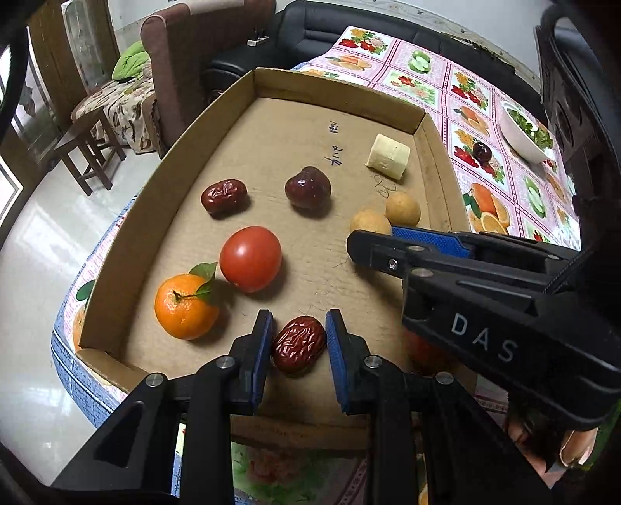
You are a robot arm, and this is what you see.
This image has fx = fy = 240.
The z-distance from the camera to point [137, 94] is 40.2in.
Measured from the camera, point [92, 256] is 5.5in away.
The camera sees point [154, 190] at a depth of 5.1in.
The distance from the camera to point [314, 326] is 4.5in.
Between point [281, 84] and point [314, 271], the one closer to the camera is point [314, 271].
